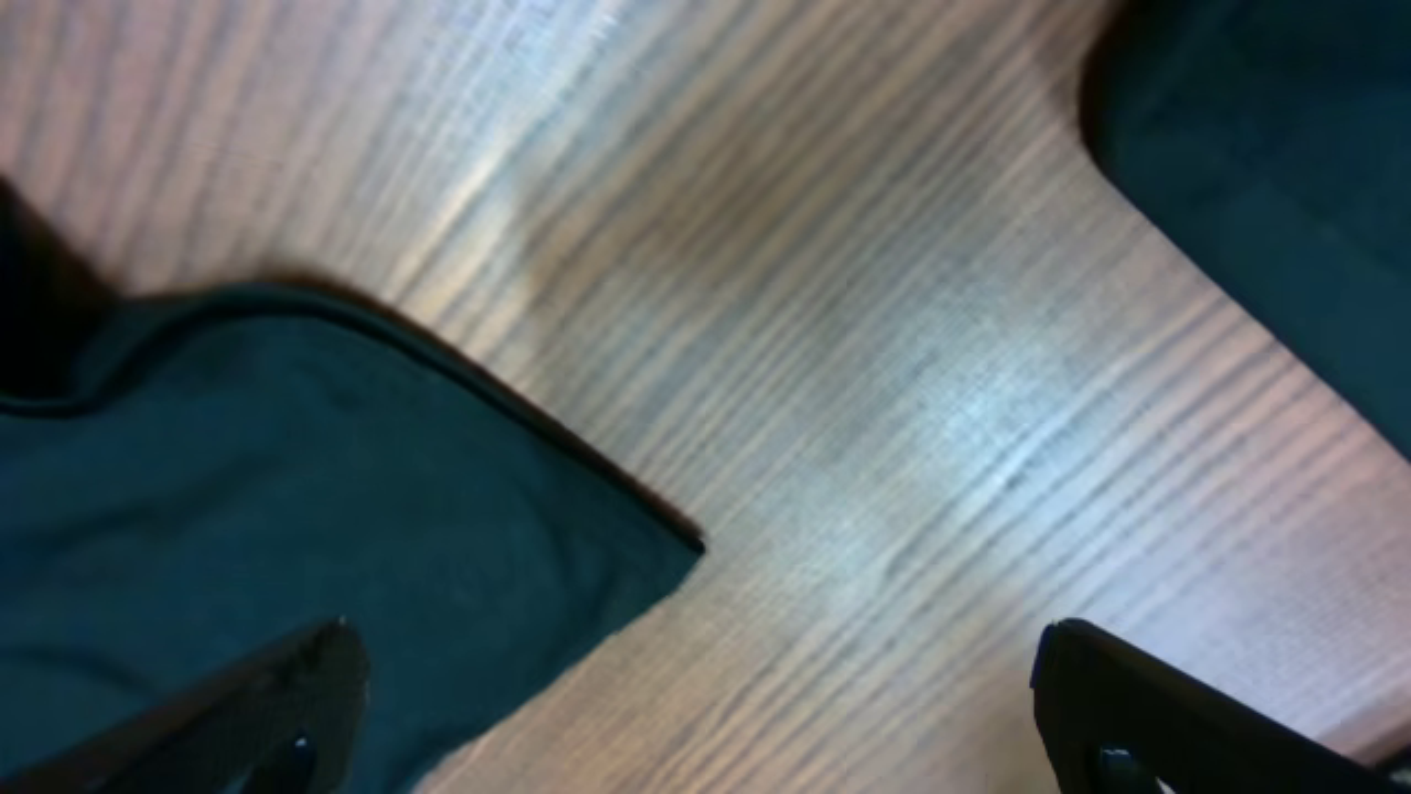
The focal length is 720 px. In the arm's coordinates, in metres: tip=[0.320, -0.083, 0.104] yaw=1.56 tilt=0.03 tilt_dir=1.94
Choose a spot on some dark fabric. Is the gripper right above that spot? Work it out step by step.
Dark fabric: pixel (1246, 95)
Going straight down, the gripper lands at: (691, 355)
Error right in the picture ≈ 0.124 m
Error up in the picture ≈ 0.067 m
Picture right, in the arm's axes = (cos(yaw), sin(yaw)) = (cos(1.56), sin(1.56)) = (0.011, 1.000)
Picture up, in the arm's axes = (-sin(yaw), cos(yaw)) = (-1.000, 0.011)
Move = error right × picture right + error up × picture up = 0.124 × (0.011, 1.000) + 0.067 × (-1.000, 0.011) = (-0.066, 0.125) m
Goal = tip + move = (0.320, -0.083) + (-0.066, 0.125) = (0.254, 0.042) m
Distance to move = √((-0.066)² + 0.125²) = 0.141 m
Lined up (within 0.02 m)? 0.141 ≥ 0.02, so no
